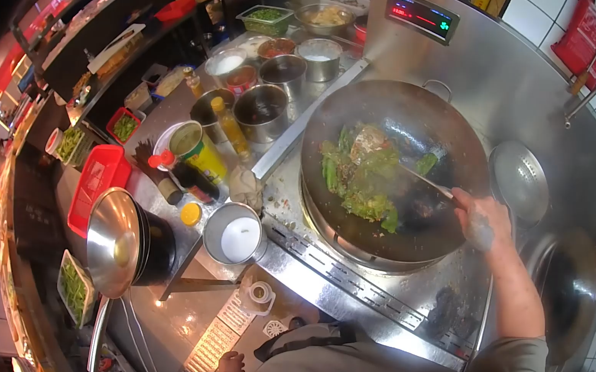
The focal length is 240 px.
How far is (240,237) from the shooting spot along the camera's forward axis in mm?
583

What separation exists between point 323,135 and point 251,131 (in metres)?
0.217

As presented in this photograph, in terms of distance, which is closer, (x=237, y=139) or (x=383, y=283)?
(x=383, y=283)

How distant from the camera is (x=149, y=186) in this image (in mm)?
735

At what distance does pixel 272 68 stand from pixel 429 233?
683 millimetres

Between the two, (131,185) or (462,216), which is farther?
(131,185)

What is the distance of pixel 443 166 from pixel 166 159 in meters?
0.733

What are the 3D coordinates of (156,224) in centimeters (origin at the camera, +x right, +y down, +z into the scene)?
(-42.3, 10.2, 60.7)

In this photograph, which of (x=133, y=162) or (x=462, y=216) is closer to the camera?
(x=462, y=216)

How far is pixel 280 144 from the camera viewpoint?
705mm

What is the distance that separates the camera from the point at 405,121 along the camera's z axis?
0.652 metres

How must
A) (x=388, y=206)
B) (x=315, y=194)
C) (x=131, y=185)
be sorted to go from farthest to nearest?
1. (x=131, y=185)
2. (x=388, y=206)
3. (x=315, y=194)

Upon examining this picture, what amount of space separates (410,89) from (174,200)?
2.567 ft

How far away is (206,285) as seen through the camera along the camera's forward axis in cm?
96.4

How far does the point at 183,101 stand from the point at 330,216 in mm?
767

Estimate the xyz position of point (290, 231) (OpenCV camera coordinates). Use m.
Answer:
(-0.022, 0.126, 0.644)

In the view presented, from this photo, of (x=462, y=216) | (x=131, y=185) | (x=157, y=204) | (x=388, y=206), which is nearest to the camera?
(x=462, y=216)

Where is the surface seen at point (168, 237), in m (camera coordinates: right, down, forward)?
(-0.388, 0.144, 0.618)

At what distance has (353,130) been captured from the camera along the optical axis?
65.4 centimetres

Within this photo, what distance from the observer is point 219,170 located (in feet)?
2.228

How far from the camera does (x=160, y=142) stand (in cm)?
70.3

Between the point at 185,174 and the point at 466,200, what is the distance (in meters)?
0.589

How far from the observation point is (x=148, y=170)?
2.272ft
